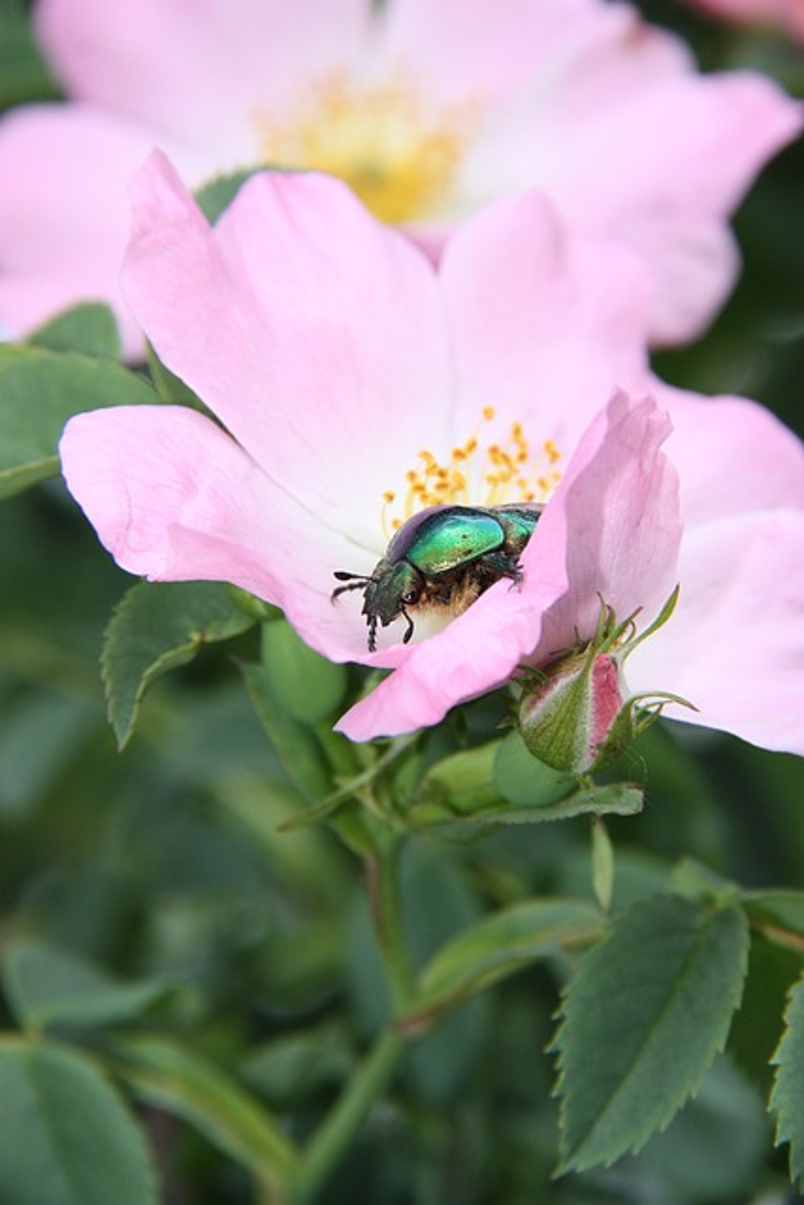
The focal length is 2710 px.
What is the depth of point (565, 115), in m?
0.314
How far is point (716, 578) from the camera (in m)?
0.209
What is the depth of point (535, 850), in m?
0.285
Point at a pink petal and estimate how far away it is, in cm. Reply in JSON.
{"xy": [298, 330], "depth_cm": 21.3}
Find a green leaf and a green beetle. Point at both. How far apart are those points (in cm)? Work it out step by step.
Green leaf: at (644, 1023), depth ≈ 20.1 cm
Green beetle: at (443, 562), depth ≈ 19.5 cm
Difference in the image plane ≈ 3.7 cm
Depth difference = 20.1 − 19.5 = 0.6 cm
Total distance = √(difference in the image plane² + depth difference²) = √(3.7² + 0.6²) = 3.7 cm
